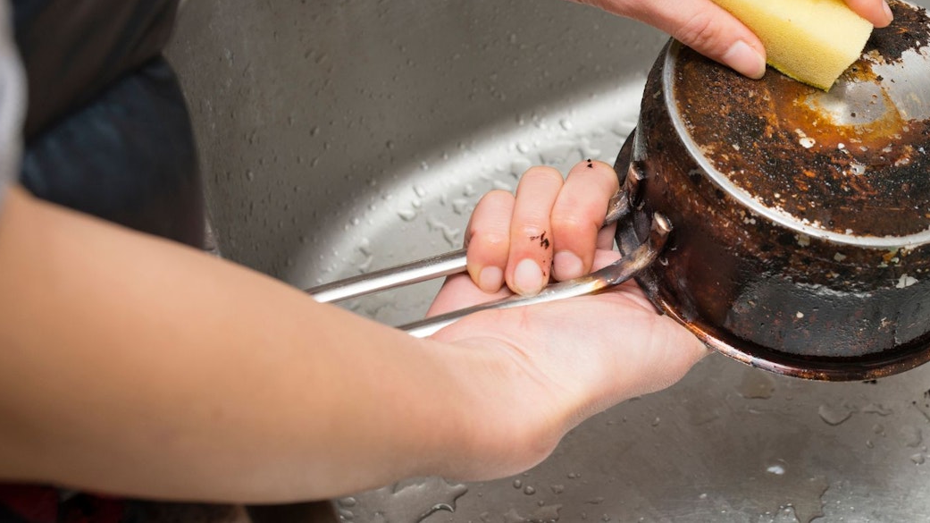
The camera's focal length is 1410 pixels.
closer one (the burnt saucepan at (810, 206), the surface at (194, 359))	the surface at (194, 359)
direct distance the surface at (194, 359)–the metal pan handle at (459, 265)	21.4 cm
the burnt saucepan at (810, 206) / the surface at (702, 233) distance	3.9 cm
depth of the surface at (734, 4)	51.1 cm
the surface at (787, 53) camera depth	51.3 cm
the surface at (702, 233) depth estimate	48.4 cm
